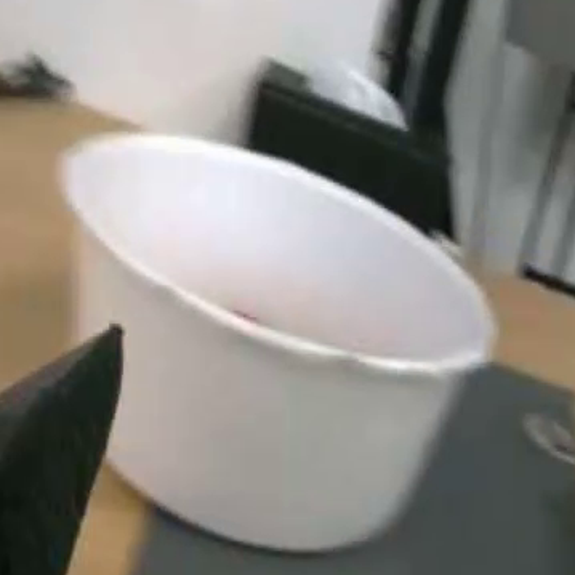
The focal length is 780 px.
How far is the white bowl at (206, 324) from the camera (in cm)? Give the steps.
Real span: about 18.5 cm
Opposite edges: (76, 259), (434, 439)
Apparent span = sqrt((434 - 76)^2 + (439 - 259)^2) = 401 px
Distance from the camera = focal length * real span / apparent span = 780 * 18.5 / 401 = 36.0 cm
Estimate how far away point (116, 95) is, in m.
0.84
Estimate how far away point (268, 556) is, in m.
0.38
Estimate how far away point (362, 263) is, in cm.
51.6
